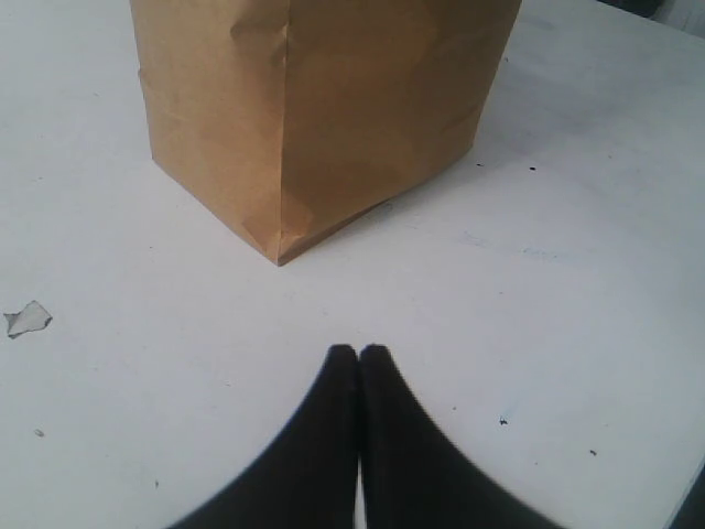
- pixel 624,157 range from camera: 0.47 meters
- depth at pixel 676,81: 0.61 meters
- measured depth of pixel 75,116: 0.40 meters
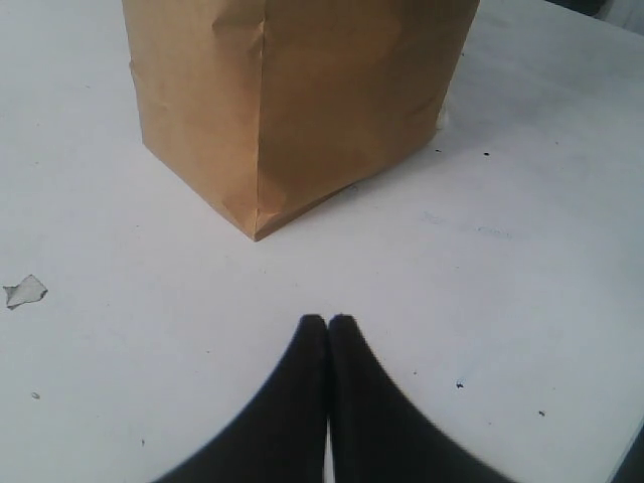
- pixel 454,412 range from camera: 0.25 meters
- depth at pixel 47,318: 0.26 meters
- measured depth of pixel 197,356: 0.25 meters
